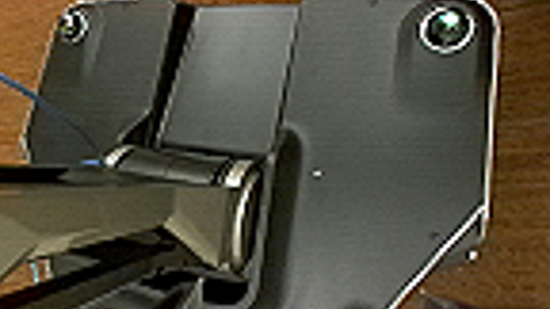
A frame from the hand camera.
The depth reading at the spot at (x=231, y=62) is fifty centimetres.
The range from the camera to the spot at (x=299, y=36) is forty-five centimetres.
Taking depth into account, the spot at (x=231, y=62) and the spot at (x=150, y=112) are fourteen centimetres apart.
